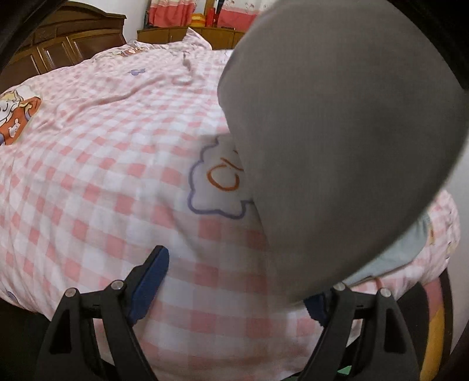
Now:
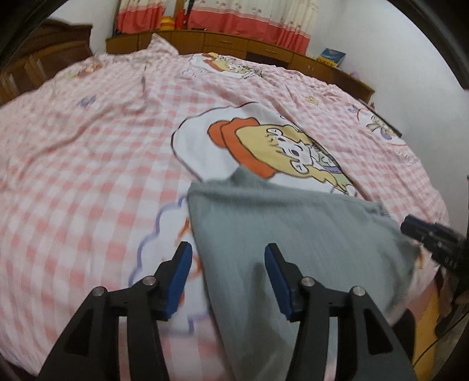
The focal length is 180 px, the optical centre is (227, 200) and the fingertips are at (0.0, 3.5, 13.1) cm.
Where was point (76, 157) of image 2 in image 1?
[131, 107]
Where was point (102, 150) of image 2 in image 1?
[157, 104]
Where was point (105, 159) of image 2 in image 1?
[162, 108]
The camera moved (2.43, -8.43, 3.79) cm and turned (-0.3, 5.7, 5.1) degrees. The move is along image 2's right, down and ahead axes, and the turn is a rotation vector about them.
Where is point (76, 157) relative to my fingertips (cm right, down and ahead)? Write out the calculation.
Match in image 1: (131, 107)
Lens distortion: too large to triangulate
Depth ≈ 19.8 cm
Right of the camera ≈ -23.3 cm
Down from the camera ≈ -6.6 cm
From the fingertips = (right, down, depth) − fingertips = (-23.3, -6.6, 19.8) − (0.0, 3.5, 13.1) = (-23.3, -10.1, 6.7) cm
Would closing now pinch that exact spot? no
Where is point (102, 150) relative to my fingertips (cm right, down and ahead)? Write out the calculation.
Match in image 1: (157, 104)
Lens distortion: too large to triangulate
Depth ≈ 21.7 cm
Right of the camera ≈ -18.9 cm
Down from the camera ≈ -7.6 cm
From the fingertips = (right, down, depth) − fingertips = (-18.9, -7.6, 21.7) − (0.0, 3.5, 13.1) = (-18.9, -11.1, 8.6) cm
Would closing now pinch that exact spot? no
